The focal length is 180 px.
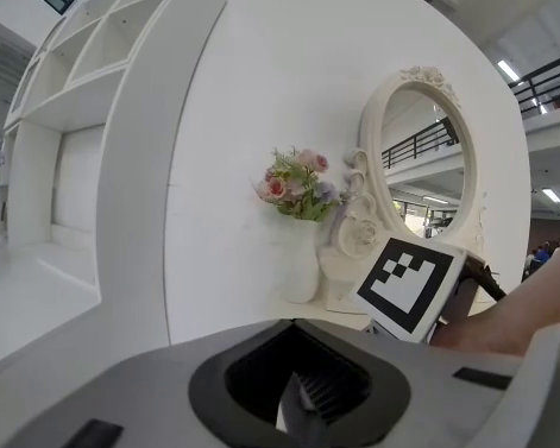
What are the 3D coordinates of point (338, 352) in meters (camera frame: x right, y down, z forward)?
(0.024, 0.055, 0.065)

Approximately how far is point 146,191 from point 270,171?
0.334 meters

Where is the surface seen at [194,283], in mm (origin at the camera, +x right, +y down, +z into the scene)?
(-275, 188, 531)

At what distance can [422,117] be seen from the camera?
0.504m

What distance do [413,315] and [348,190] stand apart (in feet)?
1.528

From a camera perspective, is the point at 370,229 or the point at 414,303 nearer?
the point at 414,303

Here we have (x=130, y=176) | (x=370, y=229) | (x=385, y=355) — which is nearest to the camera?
(x=385, y=355)

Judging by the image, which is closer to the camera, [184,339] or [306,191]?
[306,191]

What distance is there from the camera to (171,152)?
19.83 inches

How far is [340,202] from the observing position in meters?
0.404

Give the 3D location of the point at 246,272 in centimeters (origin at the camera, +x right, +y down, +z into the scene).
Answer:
(-10.2, 14.7, 52.9)

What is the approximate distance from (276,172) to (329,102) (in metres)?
0.353

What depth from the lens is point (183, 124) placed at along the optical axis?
1.665 feet

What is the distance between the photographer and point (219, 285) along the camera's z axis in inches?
20.89

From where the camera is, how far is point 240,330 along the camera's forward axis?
0.297 feet

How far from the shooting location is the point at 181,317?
53.4 cm

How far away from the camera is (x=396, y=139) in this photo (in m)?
0.507

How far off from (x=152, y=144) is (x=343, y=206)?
548mm

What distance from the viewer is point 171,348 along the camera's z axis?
0.065 metres

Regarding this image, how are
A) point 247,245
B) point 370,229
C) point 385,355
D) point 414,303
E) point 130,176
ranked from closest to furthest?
1. point 385,355
2. point 414,303
3. point 130,176
4. point 370,229
5. point 247,245

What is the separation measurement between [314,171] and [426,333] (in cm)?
33.8

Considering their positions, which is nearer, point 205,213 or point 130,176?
point 130,176

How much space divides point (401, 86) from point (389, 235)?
2.205 ft
